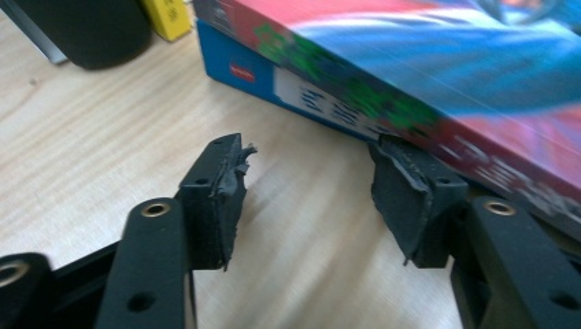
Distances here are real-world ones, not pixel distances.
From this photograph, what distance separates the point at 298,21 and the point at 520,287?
0.079 meters

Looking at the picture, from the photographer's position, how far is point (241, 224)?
0.104 metres

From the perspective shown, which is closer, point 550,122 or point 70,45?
point 550,122

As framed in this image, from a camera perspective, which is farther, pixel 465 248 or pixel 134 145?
pixel 134 145

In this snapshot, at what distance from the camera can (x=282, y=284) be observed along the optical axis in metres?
0.095

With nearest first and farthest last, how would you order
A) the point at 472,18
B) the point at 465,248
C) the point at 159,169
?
the point at 465,248, the point at 472,18, the point at 159,169

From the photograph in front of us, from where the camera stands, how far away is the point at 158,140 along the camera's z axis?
0.393 ft

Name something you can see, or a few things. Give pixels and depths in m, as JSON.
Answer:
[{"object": "black hardback book", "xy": [88, 28], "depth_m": 0.120}]

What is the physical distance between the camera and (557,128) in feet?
0.233

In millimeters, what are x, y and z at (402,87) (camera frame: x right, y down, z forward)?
(29, -20, 76)

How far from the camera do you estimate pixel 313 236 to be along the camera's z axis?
0.103m

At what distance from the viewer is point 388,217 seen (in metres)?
0.087

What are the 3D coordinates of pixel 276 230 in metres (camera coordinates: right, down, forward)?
(-0.005, 0.023, 0.103)

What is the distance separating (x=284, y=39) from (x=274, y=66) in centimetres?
2.1

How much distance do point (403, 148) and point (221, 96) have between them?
0.083 metres

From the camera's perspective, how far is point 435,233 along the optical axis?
0.070m

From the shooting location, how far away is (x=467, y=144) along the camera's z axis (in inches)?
2.84

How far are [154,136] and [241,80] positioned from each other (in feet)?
0.140
